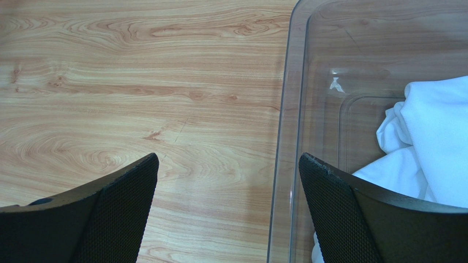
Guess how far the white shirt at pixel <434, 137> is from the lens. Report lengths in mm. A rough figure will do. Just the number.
193
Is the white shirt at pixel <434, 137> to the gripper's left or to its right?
right
